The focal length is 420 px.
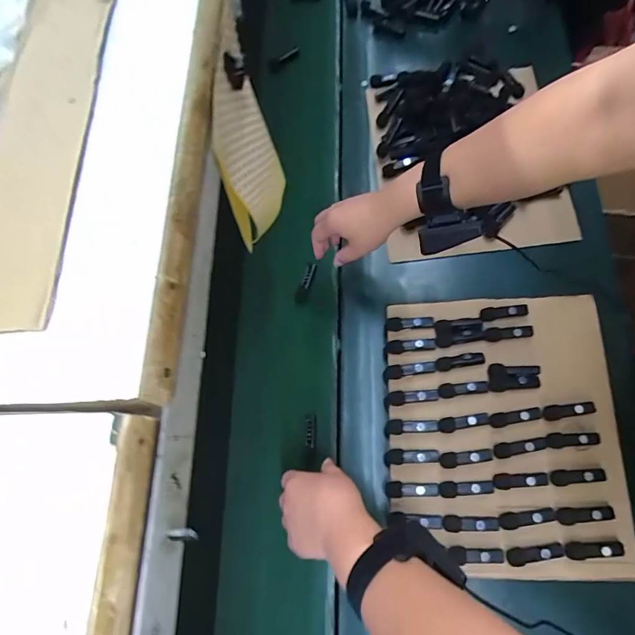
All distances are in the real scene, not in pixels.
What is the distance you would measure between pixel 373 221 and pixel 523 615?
1.642ft

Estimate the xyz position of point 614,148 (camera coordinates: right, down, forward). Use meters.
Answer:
(0.236, -0.134, 0.319)

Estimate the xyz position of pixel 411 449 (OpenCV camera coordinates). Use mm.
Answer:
(120, 168, 509)

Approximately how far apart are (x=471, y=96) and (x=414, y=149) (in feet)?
0.431

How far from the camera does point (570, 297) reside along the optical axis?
549 mm

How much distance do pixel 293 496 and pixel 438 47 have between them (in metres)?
0.855

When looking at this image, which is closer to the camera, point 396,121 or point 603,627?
point 603,627

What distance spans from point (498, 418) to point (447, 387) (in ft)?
0.245

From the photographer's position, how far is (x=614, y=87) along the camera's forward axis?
0.302m

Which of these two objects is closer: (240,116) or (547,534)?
(240,116)

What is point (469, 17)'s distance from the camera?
2.586 ft

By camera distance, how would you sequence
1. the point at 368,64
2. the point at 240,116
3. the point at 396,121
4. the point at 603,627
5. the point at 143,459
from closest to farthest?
the point at 143,459, the point at 240,116, the point at 603,627, the point at 396,121, the point at 368,64

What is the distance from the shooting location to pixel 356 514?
0.358 metres

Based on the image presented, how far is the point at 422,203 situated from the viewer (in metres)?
0.448

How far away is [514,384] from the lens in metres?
0.514

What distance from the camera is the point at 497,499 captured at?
1.552ft

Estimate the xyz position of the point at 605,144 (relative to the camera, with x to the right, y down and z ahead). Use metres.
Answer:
(0.230, -0.138, 0.321)

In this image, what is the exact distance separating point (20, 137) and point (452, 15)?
2.785 feet

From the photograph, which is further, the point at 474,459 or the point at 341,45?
the point at 341,45

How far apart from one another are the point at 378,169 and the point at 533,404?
1.465ft

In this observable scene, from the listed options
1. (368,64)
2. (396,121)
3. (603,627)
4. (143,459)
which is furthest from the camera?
(368,64)

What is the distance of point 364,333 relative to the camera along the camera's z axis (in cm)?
62.1

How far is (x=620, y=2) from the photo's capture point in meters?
0.916
